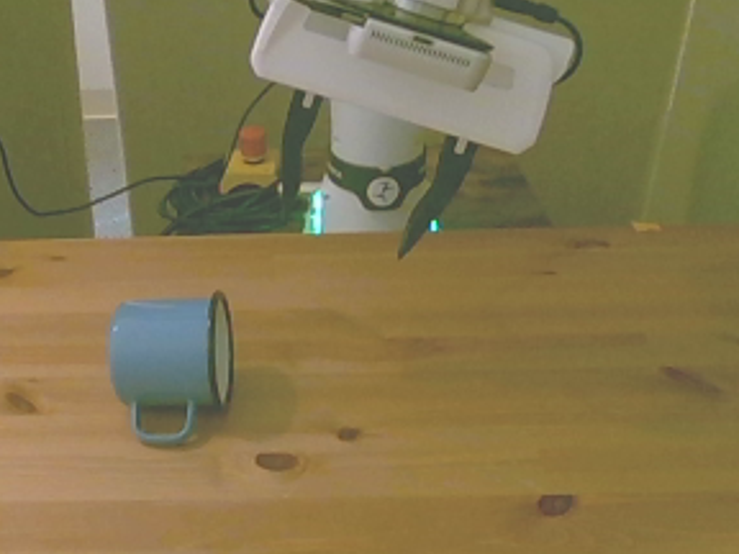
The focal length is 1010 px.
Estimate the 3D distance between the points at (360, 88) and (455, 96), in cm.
6.2
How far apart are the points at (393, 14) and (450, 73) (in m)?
0.055
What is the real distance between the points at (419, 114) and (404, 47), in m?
0.045
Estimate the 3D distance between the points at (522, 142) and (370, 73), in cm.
11.1
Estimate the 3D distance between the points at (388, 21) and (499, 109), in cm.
9.3
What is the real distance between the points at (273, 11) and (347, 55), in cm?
5.6
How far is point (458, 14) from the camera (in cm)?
62.3
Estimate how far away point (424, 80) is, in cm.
66.4
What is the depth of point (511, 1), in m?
0.648
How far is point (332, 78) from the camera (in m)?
0.671
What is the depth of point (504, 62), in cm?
65.5
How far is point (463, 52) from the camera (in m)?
0.655
